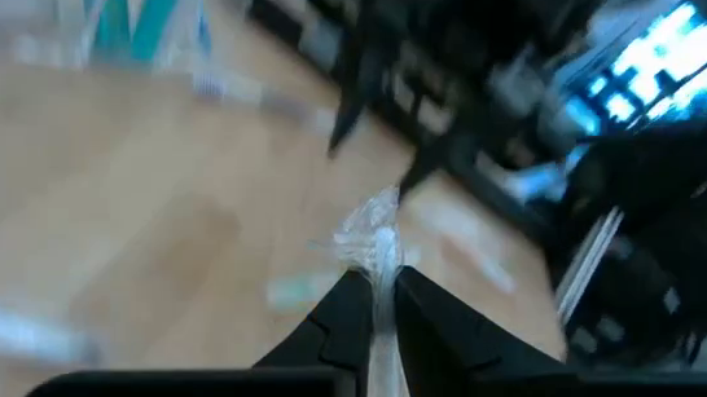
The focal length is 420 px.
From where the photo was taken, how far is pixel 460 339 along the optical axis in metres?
0.067

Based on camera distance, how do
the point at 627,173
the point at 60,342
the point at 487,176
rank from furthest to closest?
1. the point at 487,176
2. the point at 627,173
3. the point at 60,342

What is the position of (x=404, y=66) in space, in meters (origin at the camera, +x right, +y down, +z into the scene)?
(0.030, -0.079, 0.252)

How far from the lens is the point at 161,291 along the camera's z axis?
0.732 ft

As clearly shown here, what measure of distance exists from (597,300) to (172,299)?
1.684 ft

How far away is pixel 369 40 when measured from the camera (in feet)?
0.742

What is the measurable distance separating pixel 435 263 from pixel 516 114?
0.204 metres

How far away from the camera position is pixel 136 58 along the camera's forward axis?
1.071 feet

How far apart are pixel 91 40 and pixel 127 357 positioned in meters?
0.239

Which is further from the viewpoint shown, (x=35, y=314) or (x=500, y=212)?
(x=500, y=212)

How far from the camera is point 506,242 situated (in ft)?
1.772

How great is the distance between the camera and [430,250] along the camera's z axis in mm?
418

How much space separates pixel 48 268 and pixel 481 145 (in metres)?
0.235

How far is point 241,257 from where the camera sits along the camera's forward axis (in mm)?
271

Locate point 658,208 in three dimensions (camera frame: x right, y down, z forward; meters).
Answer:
(0.374, 0.013, 0.520)

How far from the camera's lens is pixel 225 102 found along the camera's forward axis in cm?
36.3

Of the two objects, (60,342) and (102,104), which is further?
(102,104)

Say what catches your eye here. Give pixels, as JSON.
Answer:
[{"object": "clear wrapper", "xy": [373, 241]}]
